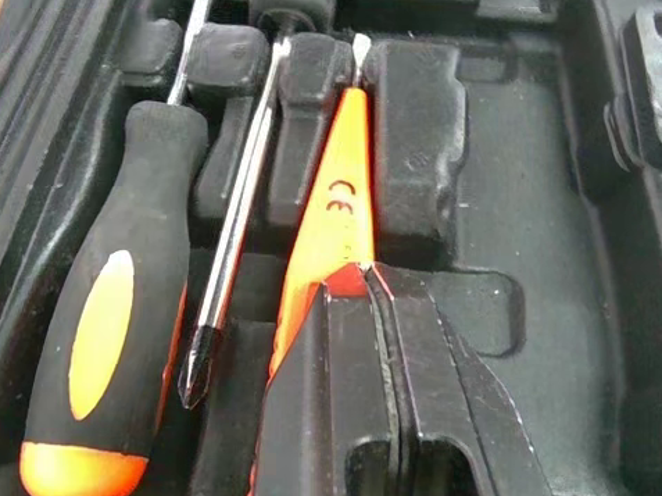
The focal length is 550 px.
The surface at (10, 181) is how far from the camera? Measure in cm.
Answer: Around 10.8 centimetres
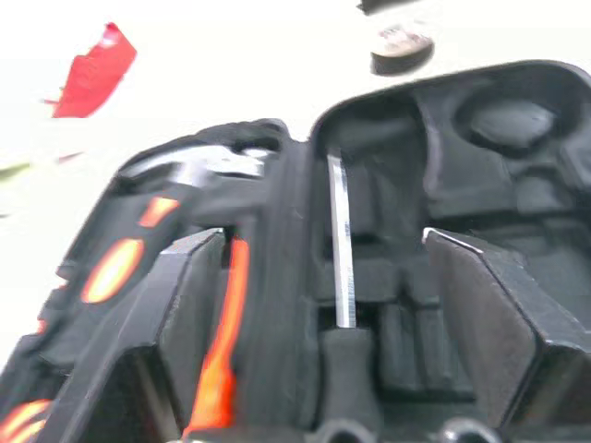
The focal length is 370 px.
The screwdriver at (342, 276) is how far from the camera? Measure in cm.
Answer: Around 15.4 centimetres
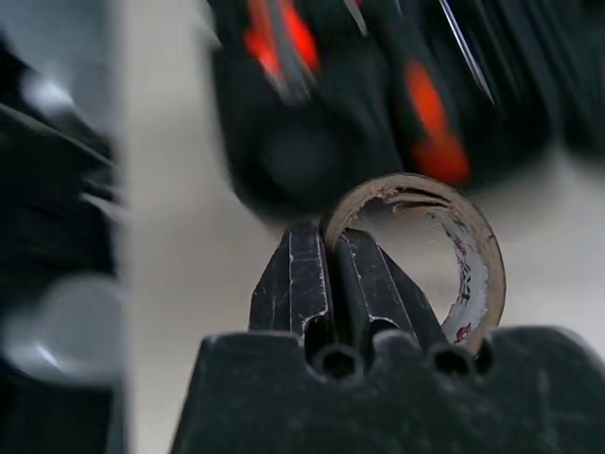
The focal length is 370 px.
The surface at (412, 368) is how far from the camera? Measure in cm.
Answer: Around 5.4 centimetres
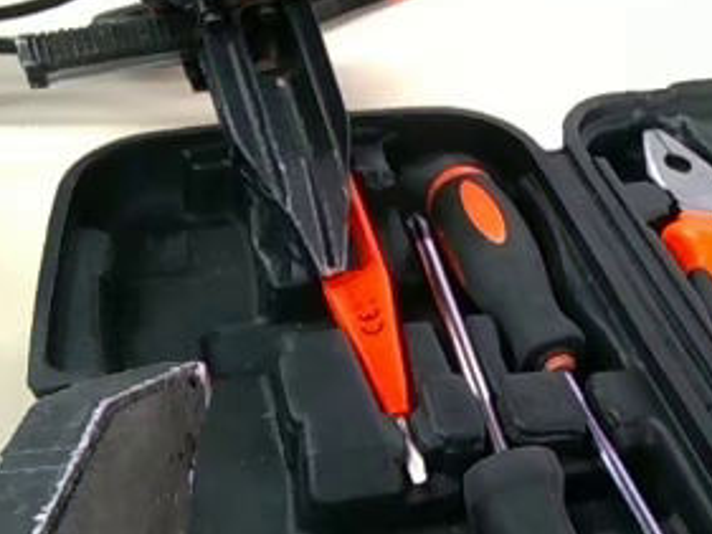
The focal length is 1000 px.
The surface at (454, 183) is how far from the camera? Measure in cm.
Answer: Around 29.0 centimetres
